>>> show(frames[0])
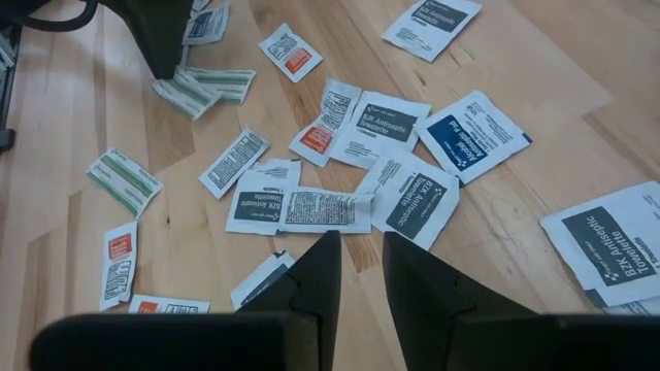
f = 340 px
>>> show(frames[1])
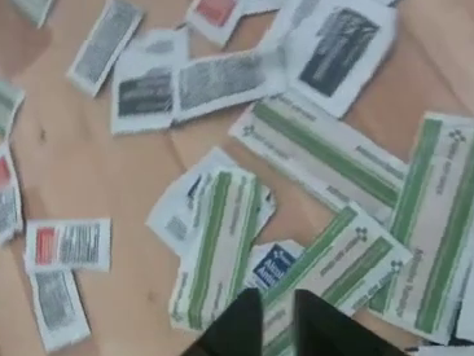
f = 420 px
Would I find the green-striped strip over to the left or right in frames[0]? left
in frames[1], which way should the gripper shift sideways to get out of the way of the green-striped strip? left
